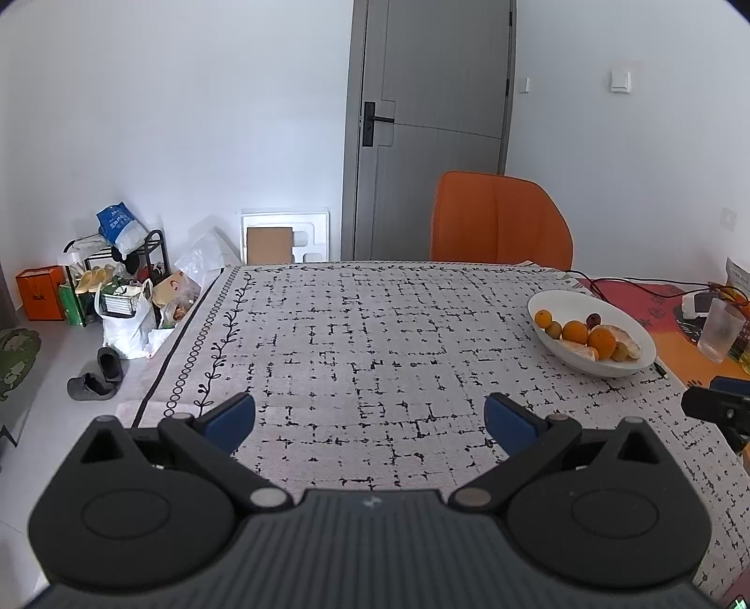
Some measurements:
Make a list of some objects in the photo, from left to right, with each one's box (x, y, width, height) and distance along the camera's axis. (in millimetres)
- black metal rack: [64, 230, 107, 97], 1630 mm
- dark gray shoe: [67, 372, 51, 29], 1159 mm
- white plastic bag: [94, 280, 62, 79], 1410 mm
- blue plastic bag: [97, 202, 50, 55], 1442 mm
- dark gray shoe: [98, 347, 26, 36], 1366 mm
- white plastic bag: [147, 328, 27, 31], 1350 mm
- white plastic bag: [175, 229, 67, 62], 1567 mm
- gray door: [354, 0, 156, 260], 1483 mm
- orange chair: [430, 171, 143, 99], 896 mm
- white oval bowl: [528, 290, 129, 88], 489 mm
- orange fruit: [534, 309, 19, 20], 422 mm
- bread piece: [559, 339, 39, 22], 356 mm
- orange fruit: [562, 320, 26, 25], 403 mm
- orange fruit: [587, 327, 30, 33], 387 mm

